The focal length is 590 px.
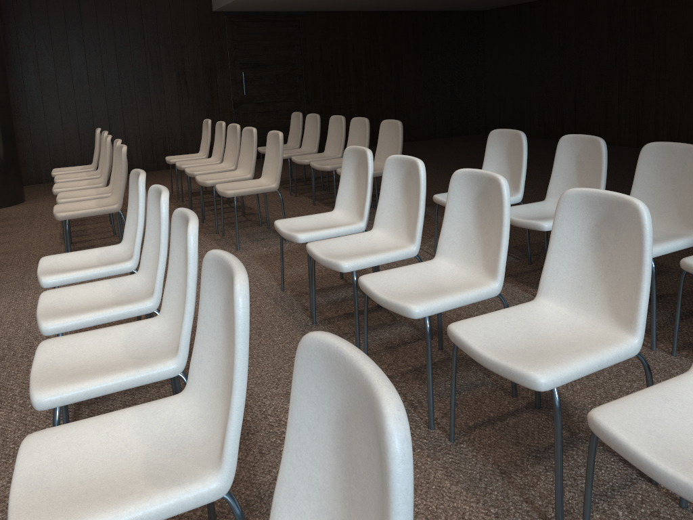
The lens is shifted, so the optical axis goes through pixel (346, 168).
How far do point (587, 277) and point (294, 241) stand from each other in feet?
5.52

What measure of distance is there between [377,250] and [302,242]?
0.51 metres

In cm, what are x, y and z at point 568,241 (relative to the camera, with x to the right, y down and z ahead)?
(79, 26, 212)

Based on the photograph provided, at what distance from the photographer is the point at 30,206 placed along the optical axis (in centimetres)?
705

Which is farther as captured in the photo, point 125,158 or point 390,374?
point 125,158

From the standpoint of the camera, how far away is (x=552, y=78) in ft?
34.2

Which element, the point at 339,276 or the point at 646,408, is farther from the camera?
the point at 339,276

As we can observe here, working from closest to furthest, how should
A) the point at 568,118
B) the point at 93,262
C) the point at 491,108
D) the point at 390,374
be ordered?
the point at 390,374 → the point at 93,262 → the point at 568,118 → the point at 491,108

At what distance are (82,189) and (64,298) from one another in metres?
3.04

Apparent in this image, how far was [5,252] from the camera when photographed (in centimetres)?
505

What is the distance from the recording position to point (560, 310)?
6.86 ft

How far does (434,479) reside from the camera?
195 centimetres

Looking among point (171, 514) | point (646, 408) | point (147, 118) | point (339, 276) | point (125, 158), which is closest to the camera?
point (171, 514)

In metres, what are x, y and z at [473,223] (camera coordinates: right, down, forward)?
(0.55, 0.24, 2.59)

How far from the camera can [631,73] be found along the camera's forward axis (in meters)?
8.99

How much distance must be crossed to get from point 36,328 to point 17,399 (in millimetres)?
845

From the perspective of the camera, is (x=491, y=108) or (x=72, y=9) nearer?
(x=72, y=9)

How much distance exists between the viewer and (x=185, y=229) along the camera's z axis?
2080mm

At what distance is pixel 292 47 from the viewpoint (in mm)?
10218

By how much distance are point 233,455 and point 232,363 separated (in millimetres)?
224

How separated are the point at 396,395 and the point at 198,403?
953mm

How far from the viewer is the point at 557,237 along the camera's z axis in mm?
2146

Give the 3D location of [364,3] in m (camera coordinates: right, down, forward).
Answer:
(0.29, -2.67, 9.61)
